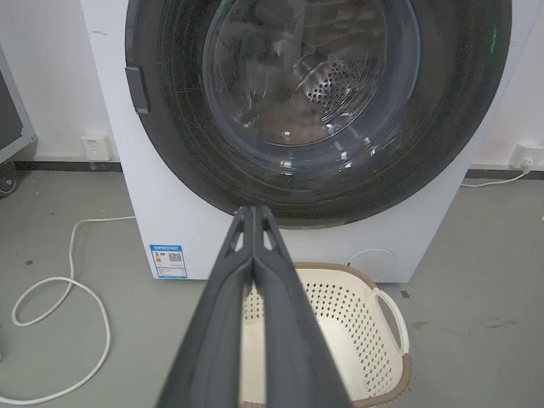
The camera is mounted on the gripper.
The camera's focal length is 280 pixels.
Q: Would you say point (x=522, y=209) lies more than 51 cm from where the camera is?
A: Yes.
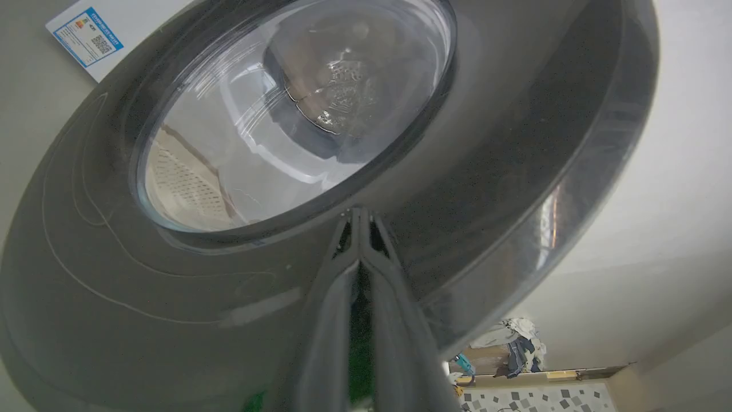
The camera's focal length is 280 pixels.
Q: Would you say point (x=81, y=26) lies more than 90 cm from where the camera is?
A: No.
